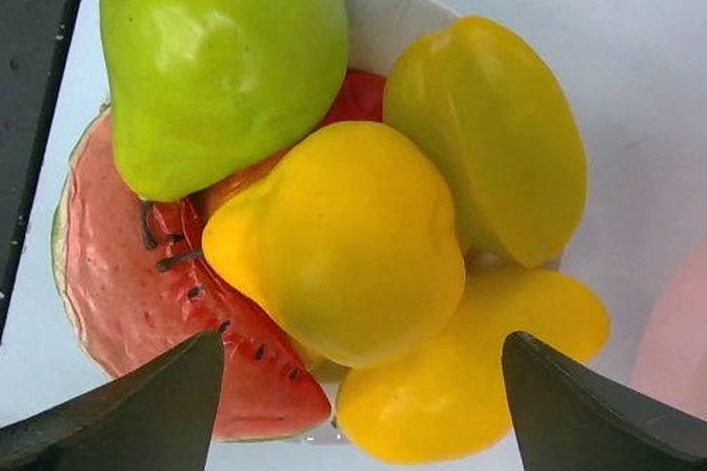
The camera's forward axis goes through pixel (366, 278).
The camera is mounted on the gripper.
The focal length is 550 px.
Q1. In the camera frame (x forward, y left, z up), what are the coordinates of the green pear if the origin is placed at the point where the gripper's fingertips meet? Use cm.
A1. (-0.4, 3.8, 7.6)

